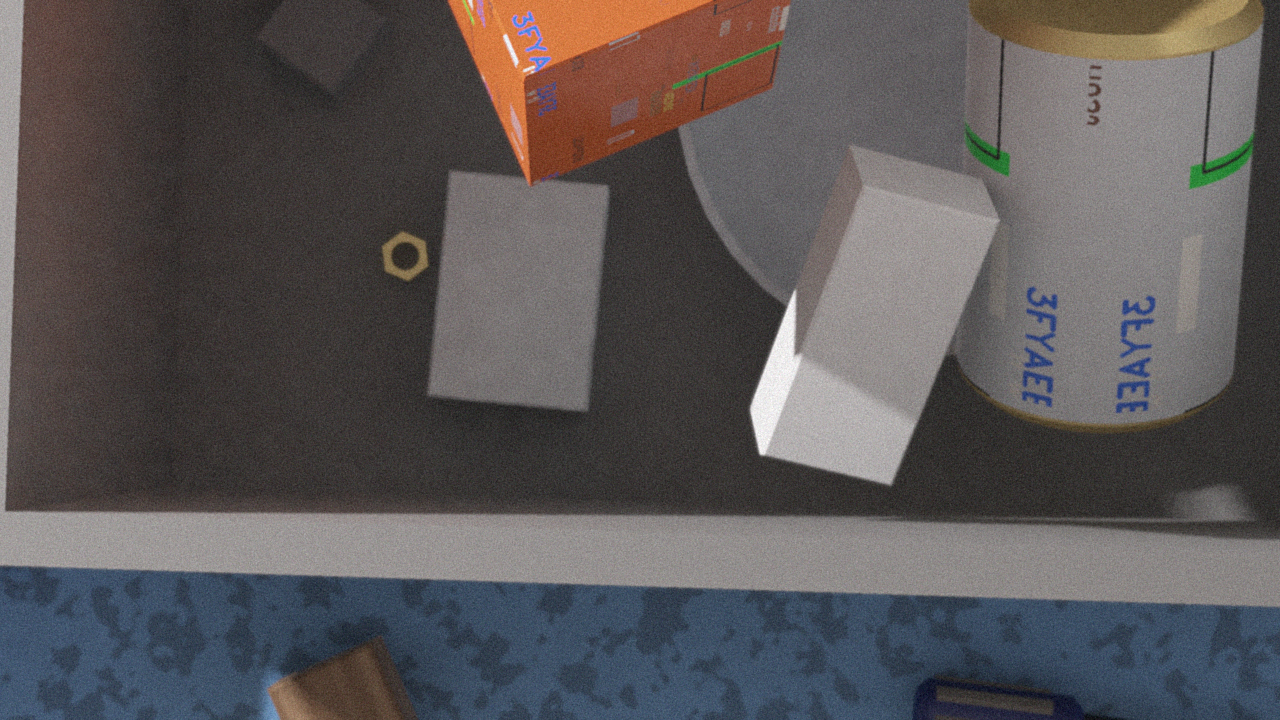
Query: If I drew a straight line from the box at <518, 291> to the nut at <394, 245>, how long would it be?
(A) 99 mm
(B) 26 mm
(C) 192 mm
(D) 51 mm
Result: D
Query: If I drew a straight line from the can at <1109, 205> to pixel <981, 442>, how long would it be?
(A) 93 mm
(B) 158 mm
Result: B
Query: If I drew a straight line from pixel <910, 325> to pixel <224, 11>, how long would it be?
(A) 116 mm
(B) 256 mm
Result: B
